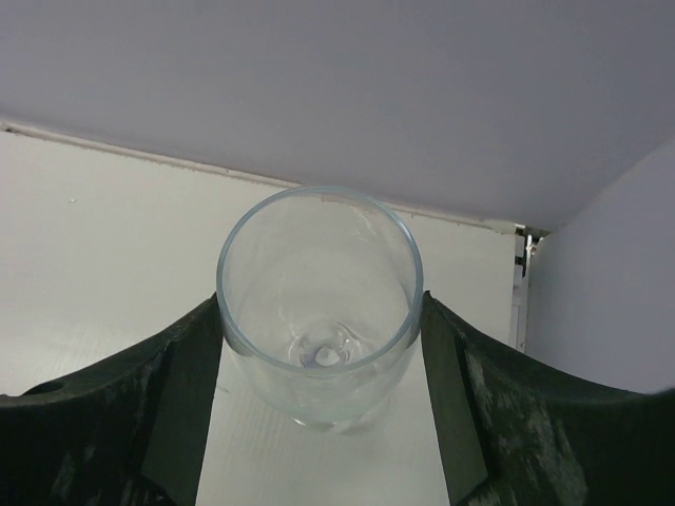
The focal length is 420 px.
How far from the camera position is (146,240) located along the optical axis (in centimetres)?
36.2

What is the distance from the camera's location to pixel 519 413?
0.07 m

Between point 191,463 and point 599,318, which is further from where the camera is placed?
point 599,318

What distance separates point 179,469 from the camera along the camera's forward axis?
105 millimetres

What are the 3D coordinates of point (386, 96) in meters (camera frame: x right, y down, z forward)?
(0.030, -0.104, 0.270)

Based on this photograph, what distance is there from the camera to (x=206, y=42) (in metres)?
0.26

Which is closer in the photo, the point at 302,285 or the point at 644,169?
the point at 302,285

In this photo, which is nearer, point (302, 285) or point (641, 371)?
point (302, 285)

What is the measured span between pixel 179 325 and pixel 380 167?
0.26 metres

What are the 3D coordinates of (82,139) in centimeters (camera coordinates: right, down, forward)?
(-25.0, -11.2, 39.7)

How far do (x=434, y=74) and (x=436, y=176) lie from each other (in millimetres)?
108

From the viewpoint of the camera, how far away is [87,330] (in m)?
0.33

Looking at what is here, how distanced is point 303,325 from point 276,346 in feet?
0.06

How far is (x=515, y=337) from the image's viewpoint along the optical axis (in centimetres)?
34.6

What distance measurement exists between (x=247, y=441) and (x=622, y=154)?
0.33 meters

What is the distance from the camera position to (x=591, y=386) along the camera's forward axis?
74mm

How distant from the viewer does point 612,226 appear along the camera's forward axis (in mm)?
291
